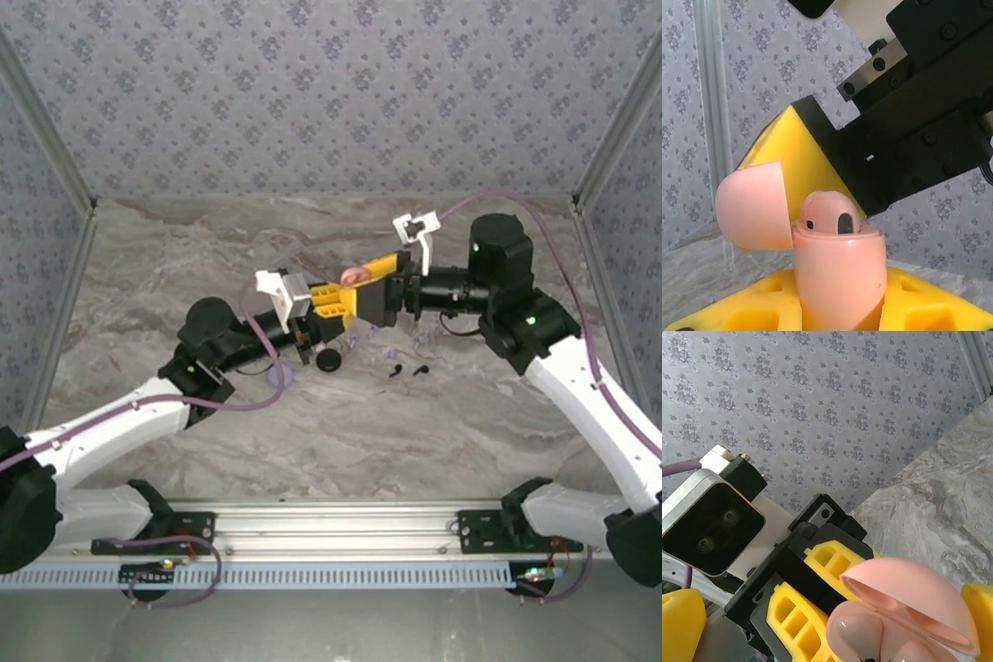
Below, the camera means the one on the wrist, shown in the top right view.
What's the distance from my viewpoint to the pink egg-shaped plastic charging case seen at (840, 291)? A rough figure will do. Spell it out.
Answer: Three inches.
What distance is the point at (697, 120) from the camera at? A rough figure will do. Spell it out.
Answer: Thirty-one inches.
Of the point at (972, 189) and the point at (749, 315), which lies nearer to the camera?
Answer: The point at (749, 315).
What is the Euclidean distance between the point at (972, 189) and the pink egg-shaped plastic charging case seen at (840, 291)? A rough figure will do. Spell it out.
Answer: Twenty-six inches.
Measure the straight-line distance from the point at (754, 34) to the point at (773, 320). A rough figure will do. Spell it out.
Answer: Thirty inches.
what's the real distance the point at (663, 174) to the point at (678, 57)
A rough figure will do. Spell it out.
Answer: Ten inches.
